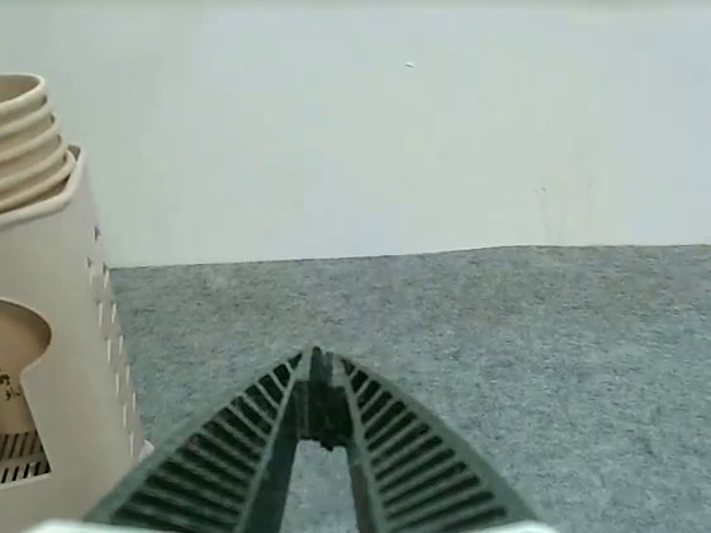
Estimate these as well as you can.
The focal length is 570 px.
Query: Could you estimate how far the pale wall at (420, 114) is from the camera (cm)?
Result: About 44.1 cm.
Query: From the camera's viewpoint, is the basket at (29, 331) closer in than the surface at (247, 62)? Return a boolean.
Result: true
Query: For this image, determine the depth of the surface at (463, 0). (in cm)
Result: 40.7 cm from the camera.
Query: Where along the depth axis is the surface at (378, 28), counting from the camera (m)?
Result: Around 0.411 m.
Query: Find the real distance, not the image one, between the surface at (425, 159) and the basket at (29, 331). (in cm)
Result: Estimated: 33.3 cm.
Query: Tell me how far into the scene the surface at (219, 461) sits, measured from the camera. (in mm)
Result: That's 94 mm.
